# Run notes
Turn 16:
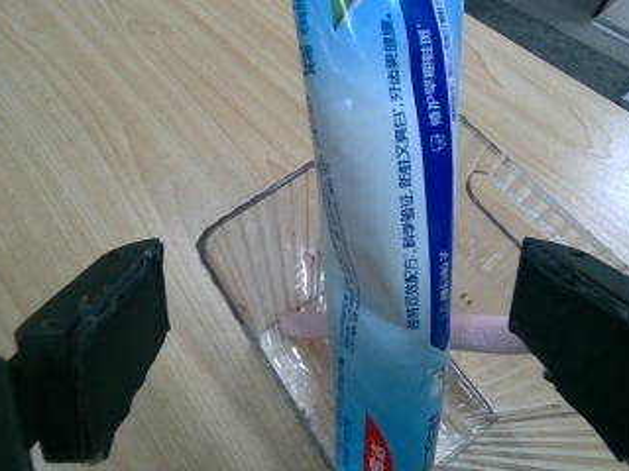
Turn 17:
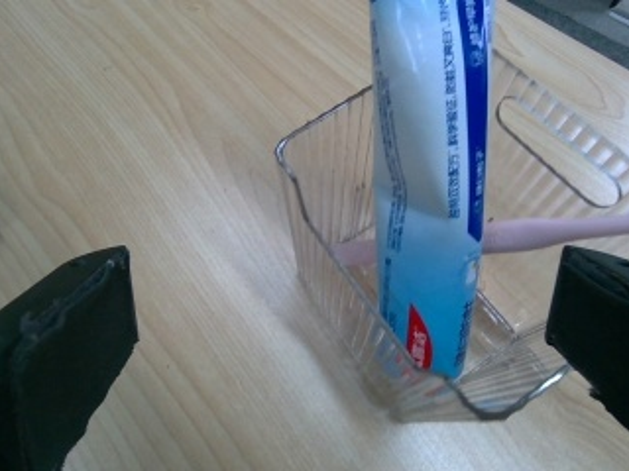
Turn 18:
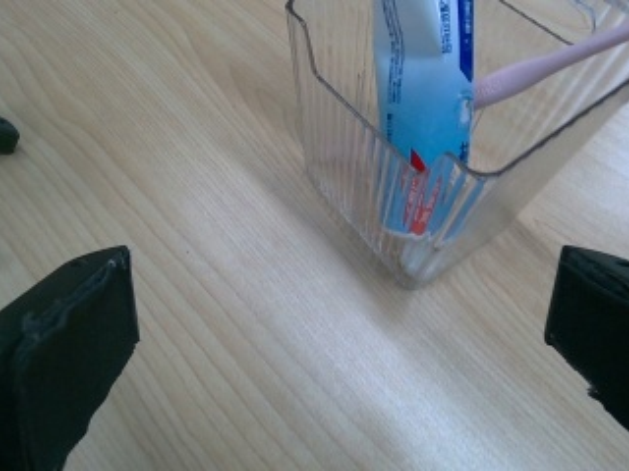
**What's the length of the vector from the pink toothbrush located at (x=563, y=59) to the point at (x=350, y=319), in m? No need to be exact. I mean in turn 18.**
0.14 metres

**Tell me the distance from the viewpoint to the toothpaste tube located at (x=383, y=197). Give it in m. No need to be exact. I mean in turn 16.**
0.11 metres

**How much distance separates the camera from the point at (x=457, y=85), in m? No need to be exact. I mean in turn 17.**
0.13 metres

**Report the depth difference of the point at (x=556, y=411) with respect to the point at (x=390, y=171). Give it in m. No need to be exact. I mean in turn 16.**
0.10 metres

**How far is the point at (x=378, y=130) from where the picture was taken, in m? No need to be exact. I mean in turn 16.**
0.10 metres

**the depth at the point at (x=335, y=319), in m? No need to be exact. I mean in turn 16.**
0.14 metres

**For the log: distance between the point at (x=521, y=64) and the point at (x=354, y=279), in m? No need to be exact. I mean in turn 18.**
0.12 metres

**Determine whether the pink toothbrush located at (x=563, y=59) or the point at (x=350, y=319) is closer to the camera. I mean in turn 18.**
the pink toothbrush located at (x=563, y=59)

